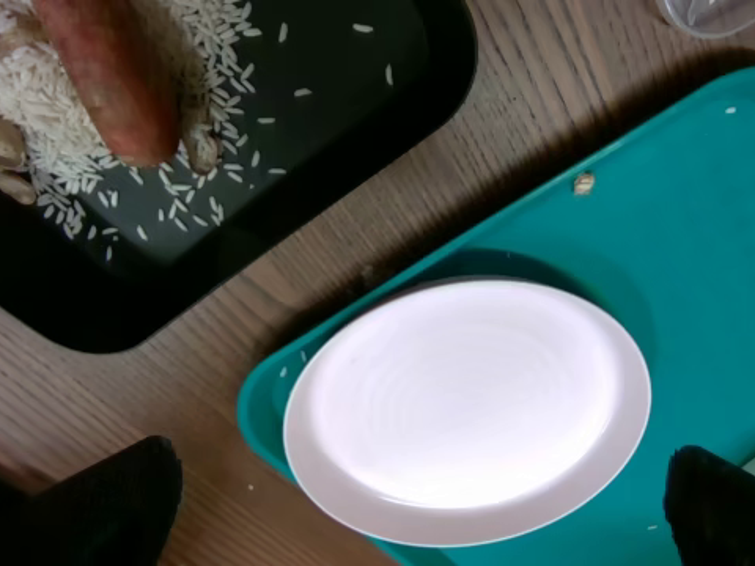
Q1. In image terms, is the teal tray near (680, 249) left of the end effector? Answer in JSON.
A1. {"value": false}

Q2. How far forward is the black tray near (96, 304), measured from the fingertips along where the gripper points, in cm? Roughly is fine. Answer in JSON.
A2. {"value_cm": 11}

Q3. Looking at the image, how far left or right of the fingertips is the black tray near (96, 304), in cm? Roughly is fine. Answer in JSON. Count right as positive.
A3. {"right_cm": -13}

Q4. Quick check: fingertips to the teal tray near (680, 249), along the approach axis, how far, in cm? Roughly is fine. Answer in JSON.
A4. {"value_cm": 15}

